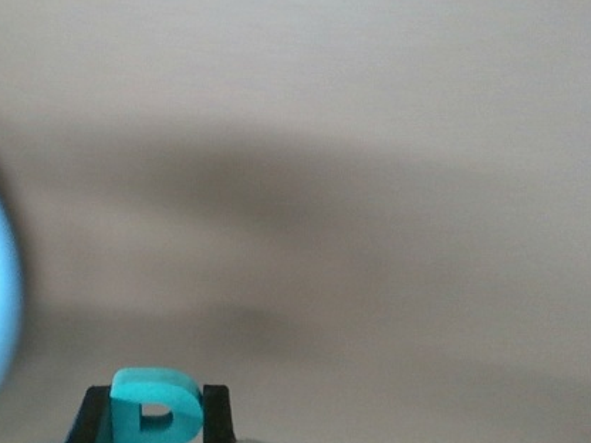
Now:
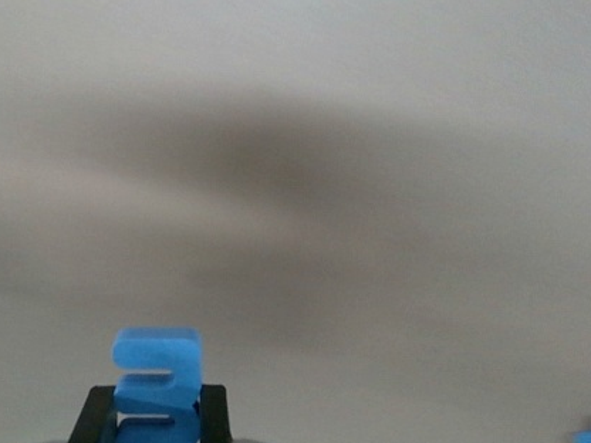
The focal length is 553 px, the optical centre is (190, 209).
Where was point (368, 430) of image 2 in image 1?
out of view
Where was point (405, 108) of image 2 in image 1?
[538, 218]
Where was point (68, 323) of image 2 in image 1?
hidden
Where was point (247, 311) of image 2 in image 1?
[380, 396]
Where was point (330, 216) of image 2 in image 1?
[463, 312]
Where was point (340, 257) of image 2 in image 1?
[470, 348]
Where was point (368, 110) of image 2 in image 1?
[504, 219]
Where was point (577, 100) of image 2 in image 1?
out of view
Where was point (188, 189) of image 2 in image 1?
[332, 287]
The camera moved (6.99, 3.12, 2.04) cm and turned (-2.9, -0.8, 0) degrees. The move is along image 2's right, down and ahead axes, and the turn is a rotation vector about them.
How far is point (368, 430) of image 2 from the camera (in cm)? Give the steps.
Same point in image 1: out of view, so can't triangulate
Estimated depth ≈ 26.0 cm
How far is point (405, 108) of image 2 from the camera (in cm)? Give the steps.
Same point in image 1: (538, 218)
Lens distortion: small
Without the rotation = (538, 218) rotated by (2.9, 0.8, 0) degrees = (549, 190)
Parallax in x = 549 − 405 = 144 px
Pixels from centre = 549 − 190 = 359 px
Depth = (focal length × move right − pixels from centre × move ahead) ÷ parallax = (553 × 6.99 − 359 × 2.04) ÷ 144 = (3865.47 − 732.36) ÷ 144 = 3133.11 ÷ 144 = 21.8 cm
